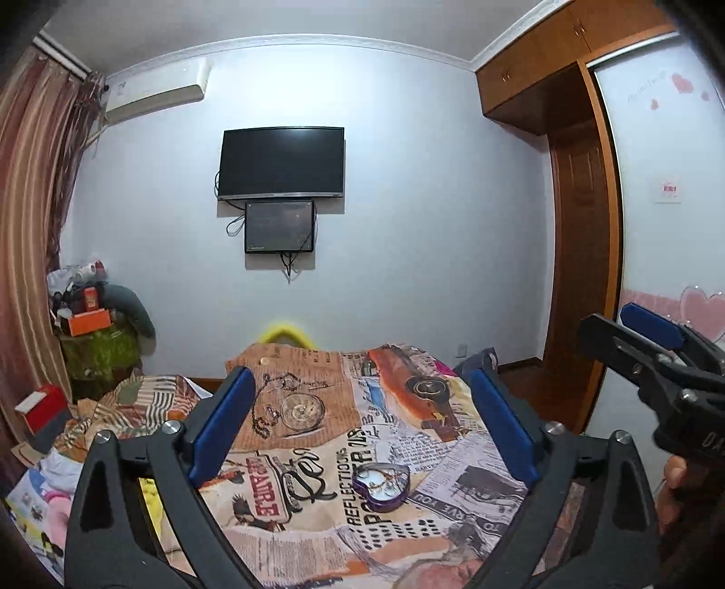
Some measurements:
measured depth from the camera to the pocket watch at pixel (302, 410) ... 73.4 cm
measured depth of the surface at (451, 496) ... 35.4 cm
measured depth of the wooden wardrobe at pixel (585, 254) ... 155.6 cm
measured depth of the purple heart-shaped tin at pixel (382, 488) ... 37.7 cm
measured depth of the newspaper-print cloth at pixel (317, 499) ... 36.3 cm
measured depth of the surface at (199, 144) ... 133.1 cm
